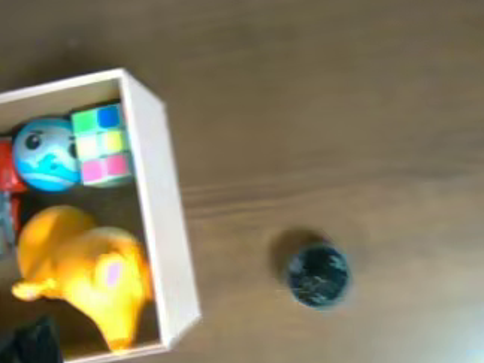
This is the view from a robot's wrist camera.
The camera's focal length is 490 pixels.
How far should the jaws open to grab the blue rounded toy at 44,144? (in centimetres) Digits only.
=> 4.7
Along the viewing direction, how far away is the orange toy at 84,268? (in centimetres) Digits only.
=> 31.0
